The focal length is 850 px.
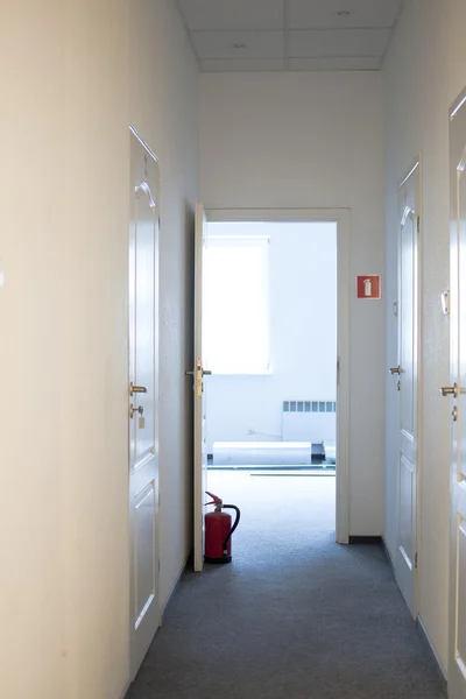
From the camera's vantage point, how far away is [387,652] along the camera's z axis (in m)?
3.78

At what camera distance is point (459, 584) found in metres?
3.02

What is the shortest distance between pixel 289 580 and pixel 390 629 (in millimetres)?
948

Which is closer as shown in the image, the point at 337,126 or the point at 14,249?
the point at 14,249

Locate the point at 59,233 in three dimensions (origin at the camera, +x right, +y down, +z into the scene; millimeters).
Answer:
(-464, -311, 2275)

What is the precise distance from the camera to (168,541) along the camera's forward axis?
442 centimetres

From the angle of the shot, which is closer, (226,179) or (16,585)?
(16,585)

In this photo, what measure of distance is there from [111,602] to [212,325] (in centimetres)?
716

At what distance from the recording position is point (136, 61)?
3488mm

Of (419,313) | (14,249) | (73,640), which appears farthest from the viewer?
(419,313)

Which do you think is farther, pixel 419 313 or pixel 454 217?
pixel 419 313

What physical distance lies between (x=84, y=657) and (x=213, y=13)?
3647 millimetres

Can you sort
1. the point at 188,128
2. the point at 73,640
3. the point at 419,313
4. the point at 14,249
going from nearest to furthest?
the point at 14,249 < the point at 73,640 < the point at 419,313 < the point at 188,128

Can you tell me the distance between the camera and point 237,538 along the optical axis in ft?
19.5

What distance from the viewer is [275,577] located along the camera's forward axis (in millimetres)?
4996

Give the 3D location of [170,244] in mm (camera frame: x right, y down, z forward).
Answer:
(-331, -560, 4504)

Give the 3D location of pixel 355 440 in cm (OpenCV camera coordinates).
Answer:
(85, 63, 586)

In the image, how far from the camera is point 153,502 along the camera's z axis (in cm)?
384

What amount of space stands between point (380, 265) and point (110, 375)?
131 inches

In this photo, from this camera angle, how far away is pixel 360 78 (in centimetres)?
591

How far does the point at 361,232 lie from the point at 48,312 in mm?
4016

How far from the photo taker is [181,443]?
16.3ft

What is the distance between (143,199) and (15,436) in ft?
6.28
